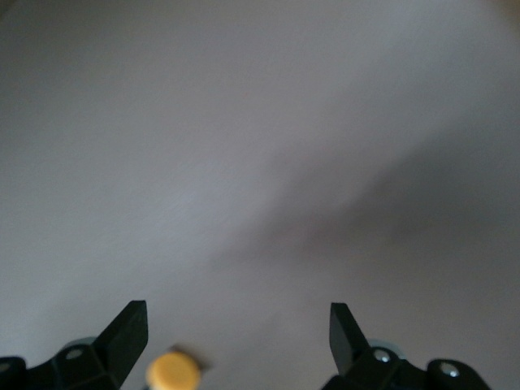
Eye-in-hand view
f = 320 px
Vertical direction from the tool axis to the yellow button in wrist view - Down
hand lateral shift for the yellow button - Left: 5.8 cm
the yellow button distance along gripper axis - 7.5 cm
